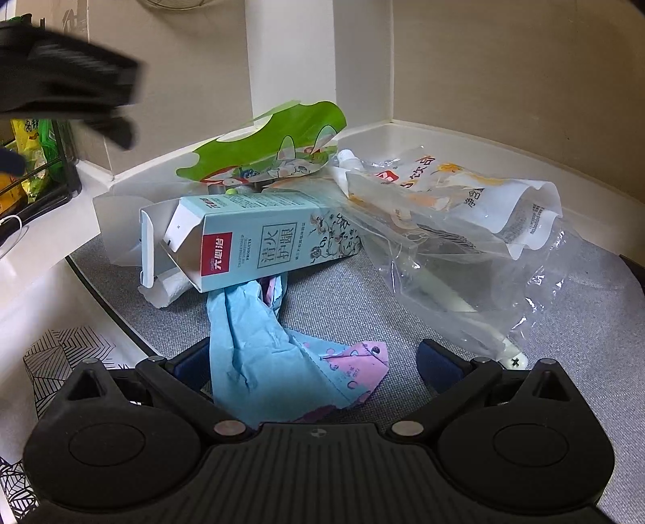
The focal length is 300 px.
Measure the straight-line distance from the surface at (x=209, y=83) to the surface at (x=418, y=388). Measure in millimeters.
410 mm

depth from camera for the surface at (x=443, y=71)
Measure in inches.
13.2 in

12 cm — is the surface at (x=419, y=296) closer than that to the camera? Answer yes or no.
No

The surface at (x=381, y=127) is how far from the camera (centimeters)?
40.9 cm

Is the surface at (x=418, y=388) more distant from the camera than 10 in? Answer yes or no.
No

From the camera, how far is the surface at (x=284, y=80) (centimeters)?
34.2 cm

